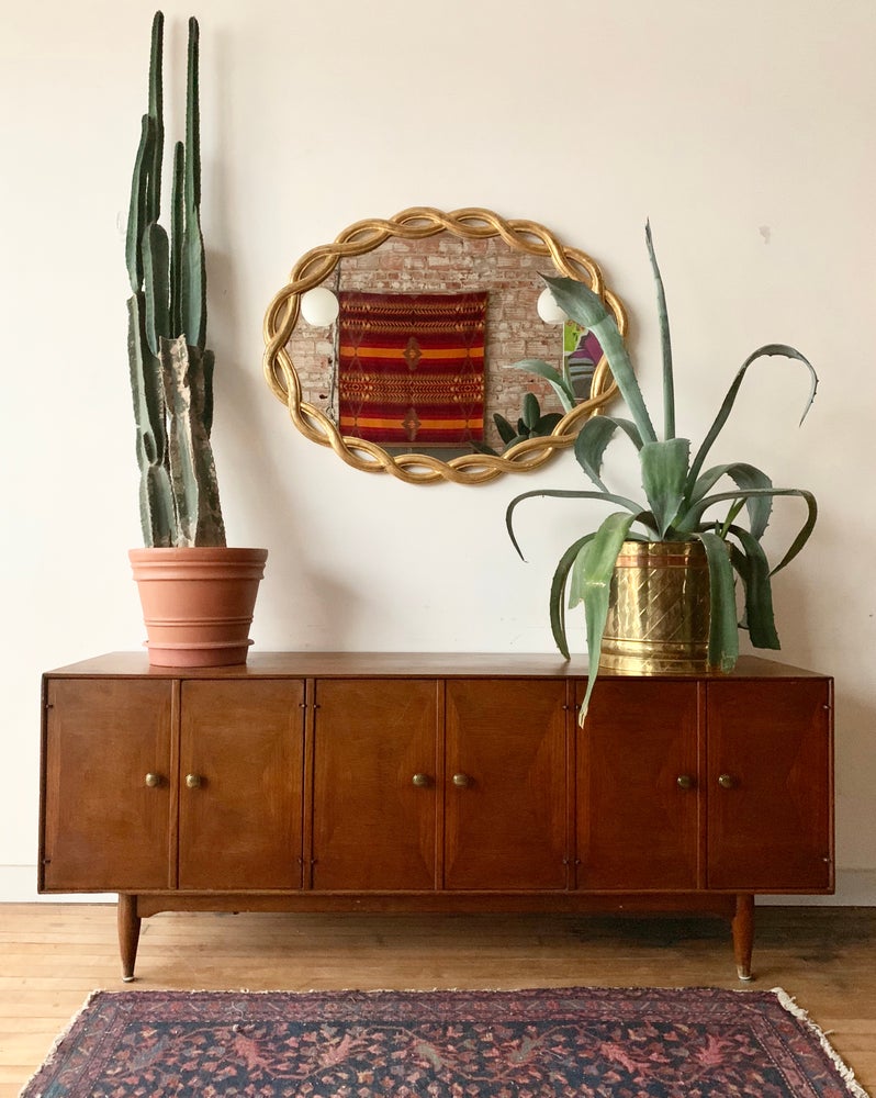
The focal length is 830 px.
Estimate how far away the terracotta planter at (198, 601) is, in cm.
186.7
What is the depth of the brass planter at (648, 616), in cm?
183.2
